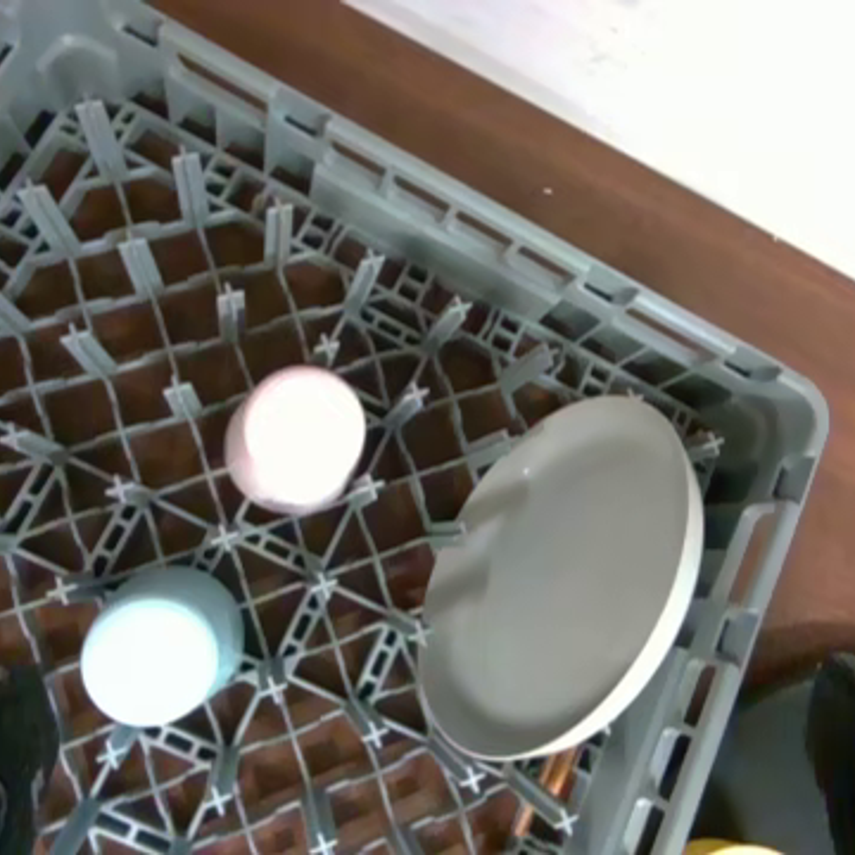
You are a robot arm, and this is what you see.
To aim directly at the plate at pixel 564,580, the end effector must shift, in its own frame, down.
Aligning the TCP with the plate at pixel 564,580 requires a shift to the right.
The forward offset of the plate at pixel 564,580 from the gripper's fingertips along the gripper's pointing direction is 22.6 centimetres.
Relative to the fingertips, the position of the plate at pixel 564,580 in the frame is higher.
